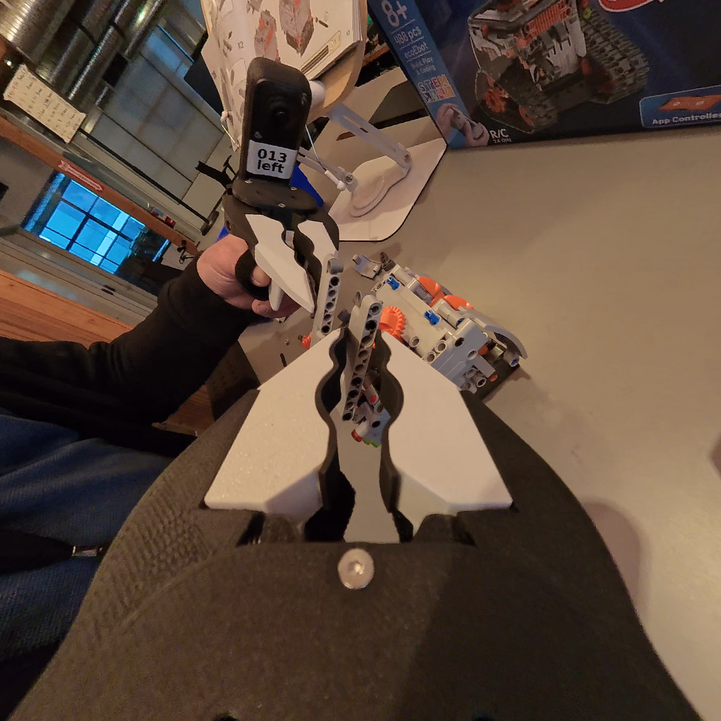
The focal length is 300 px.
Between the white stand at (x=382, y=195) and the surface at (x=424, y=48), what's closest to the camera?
surface at (x=424, y=48)

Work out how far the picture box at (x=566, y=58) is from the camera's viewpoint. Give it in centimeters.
22.4

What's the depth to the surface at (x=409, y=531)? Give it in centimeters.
22.8

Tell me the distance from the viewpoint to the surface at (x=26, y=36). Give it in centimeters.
291.4

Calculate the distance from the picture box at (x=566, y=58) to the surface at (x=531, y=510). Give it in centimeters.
32.4

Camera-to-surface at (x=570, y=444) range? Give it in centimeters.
18.6

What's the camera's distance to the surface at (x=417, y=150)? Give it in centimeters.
45.2

